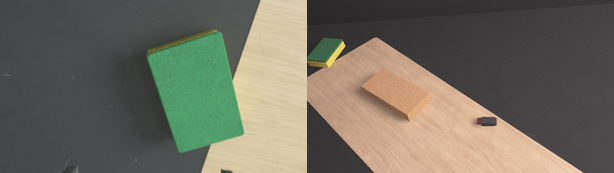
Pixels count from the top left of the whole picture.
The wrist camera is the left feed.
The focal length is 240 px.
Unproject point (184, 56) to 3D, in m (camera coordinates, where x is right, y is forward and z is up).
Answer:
(0.025, 0.197, 0.025)

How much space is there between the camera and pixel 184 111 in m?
0.21

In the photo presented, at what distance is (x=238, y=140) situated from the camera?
25.0cm

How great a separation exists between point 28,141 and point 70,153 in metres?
0.04

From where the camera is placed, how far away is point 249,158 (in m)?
0.26

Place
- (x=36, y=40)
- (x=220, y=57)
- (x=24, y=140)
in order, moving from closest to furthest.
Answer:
(x=220, y=57) < (x=36, y=40) < (x=24, y=140)

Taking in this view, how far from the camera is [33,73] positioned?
0.23m

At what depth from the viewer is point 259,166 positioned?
26.0 centimetres

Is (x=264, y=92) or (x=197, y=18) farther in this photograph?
(x=264, y=92)

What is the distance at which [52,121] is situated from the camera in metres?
0.24

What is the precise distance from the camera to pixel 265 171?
0.861 feet

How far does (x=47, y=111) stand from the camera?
0.24 meters

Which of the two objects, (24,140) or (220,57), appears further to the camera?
(24,140)

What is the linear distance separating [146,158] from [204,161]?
0.06 m

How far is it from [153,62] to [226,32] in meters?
0.07

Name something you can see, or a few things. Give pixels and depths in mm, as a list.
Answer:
- sponge (196, 90): 206 mm

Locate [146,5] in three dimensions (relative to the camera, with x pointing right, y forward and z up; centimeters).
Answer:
(-0.7, 21.1, 7.0)

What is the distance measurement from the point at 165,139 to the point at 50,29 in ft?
0.50
